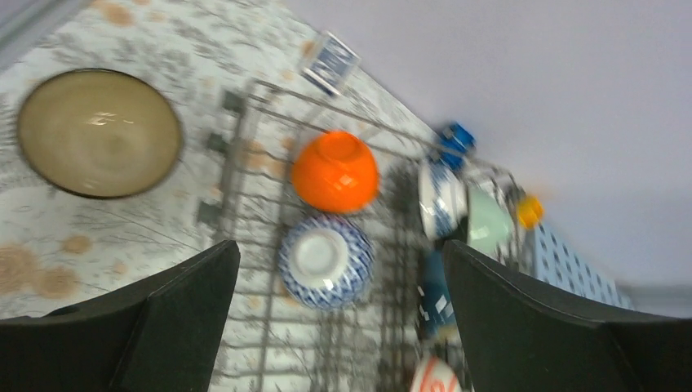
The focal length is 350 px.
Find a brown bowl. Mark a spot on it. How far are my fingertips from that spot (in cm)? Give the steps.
Where the fingertips would meet: at (342, 244), depth ≈ 14.9 cm
Brown bowl: at (99, 132), depth ≈ 35.1 cm
Ahead = object depth − fingertip depth = 35.1 − 14.9 = 20.2 cm
Right of the fingertips ≈ -24.8 cm
Down from the fingertips ≈ -8.7 cm
Total distance = √(ahead² + right² + down²) = √(20.2² + (-24.8)² + (-8.7)²) = 33.1 cm
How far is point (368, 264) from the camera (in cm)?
40.2
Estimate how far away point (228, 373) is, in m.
0.39
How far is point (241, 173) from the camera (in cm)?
44.0
